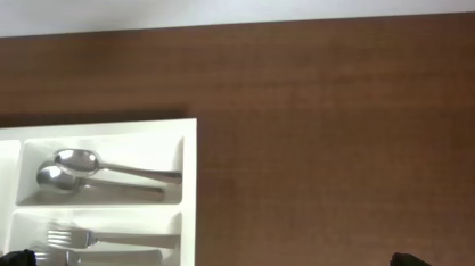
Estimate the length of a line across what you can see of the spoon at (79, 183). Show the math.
Physical size ≈ 17.8 cm
Edges: (37, 173), (153, 201)
Size in the image = √((153 − 37)² + (201 − 173)²) = 119 px
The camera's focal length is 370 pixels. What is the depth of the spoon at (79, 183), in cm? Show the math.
Depth = focal length × physical size ÷ size in the image = 370 × 17.8 ÷ 119 = 55.3 cm
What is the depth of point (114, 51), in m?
0.621
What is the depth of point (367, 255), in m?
0.459
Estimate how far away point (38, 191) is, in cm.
53.8
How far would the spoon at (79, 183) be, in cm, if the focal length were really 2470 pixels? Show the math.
Depth = focal length × physical size ÷ size in the image = 2470 × 17.8 ÷ 119 = 369.5 cm
